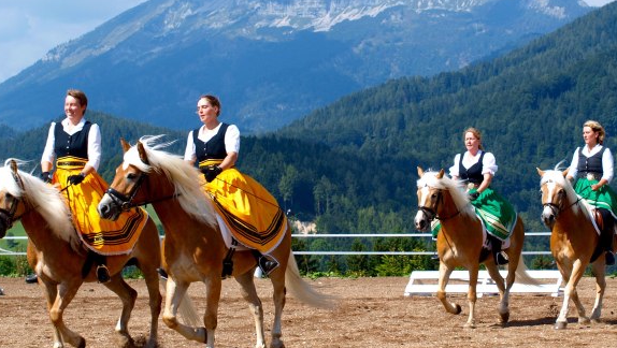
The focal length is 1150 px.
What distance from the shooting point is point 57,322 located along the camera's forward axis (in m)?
12.5

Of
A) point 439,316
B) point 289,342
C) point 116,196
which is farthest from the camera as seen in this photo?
point 439,316

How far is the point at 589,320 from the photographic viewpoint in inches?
624

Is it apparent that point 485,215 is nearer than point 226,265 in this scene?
No

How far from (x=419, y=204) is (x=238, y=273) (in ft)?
11.1

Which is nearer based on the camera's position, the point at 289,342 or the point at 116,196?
the point at 116,196

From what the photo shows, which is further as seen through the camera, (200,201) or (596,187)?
(596,187)

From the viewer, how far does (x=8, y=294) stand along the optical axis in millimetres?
24423

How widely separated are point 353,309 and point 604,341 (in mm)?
5941

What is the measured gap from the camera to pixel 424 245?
3196 centimetres

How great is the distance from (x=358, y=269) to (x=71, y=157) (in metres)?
17.3

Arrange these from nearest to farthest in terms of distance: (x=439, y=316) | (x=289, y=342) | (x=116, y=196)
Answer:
(x=116, y=196), (x=289, y=342), (x=439, y=316)

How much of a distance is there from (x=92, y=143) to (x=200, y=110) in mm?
1415

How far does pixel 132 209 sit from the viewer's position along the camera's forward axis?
13027mm

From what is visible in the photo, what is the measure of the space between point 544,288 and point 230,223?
1060 cm

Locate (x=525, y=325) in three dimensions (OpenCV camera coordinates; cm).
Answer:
(299, 210, 1589)

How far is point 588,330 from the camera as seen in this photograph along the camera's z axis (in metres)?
14.9

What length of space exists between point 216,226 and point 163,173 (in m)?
0.78

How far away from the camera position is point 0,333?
636 inches

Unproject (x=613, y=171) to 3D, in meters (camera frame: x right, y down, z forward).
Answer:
(4.18, -0.04, 15.73)

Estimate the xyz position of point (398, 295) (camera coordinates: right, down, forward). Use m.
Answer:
(1.73, 2.36, 22.24)

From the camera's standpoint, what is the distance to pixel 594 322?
1582 cm

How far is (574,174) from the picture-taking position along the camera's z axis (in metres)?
16.0
